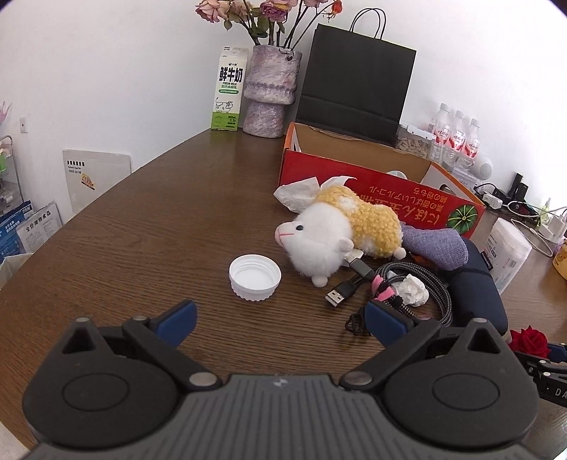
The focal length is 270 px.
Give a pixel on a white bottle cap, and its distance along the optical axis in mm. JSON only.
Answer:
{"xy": [254, 277], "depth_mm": 202}

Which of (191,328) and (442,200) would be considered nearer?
(191,328)

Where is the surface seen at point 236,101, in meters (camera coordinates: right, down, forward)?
(-0.117, -0.350, 0.613)

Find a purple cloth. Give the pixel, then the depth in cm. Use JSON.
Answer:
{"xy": [436, 242], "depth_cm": 25.1}

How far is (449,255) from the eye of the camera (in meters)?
0.23

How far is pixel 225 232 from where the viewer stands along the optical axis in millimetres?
273

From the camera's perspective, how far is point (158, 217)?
273 mm

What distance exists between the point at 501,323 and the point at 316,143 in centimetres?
45.9

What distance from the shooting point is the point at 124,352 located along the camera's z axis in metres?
0.08

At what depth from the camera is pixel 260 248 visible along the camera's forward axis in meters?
0.26

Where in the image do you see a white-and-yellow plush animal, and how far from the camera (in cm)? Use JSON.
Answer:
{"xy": [340, 235], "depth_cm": 21.7}

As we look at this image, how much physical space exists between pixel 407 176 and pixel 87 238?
0.59 m

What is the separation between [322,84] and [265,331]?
0.58m

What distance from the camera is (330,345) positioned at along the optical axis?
0.18 meters

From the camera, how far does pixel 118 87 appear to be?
2.233ft

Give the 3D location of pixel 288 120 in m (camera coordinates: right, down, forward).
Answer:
(0.020, -0.312, 0.663)

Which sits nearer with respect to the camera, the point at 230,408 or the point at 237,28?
the point at 230,408

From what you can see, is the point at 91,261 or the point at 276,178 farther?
the point at 276,178

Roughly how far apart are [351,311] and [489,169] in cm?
76.6

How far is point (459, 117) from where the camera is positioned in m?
0.59
